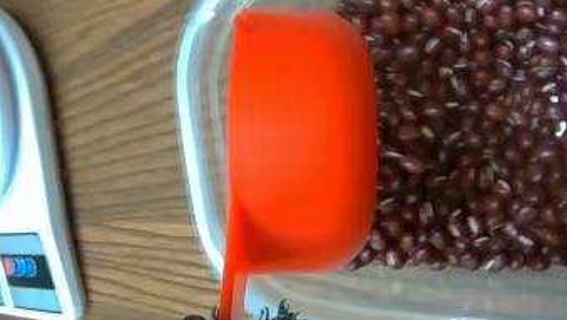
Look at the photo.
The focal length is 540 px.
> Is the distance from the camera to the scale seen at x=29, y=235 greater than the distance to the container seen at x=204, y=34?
yes
